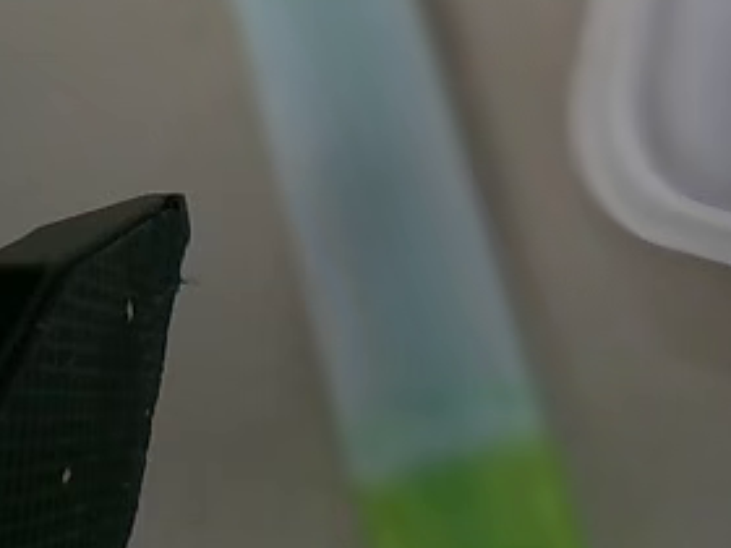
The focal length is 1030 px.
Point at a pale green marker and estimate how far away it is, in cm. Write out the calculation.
Position in the image: (452, 465)
Edge pixels: (321, 354), (507, 303)
Apparent span = √((507 − 321)² + (354 − 303)²) = 193 px
Actual span ≈ 2.9 cm
Depth = focal length × actual span / apparent span = 1030 × 2.9 / 193 = 15.5 cm
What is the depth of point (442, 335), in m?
0.15
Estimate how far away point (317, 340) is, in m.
0.15
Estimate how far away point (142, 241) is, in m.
0.09
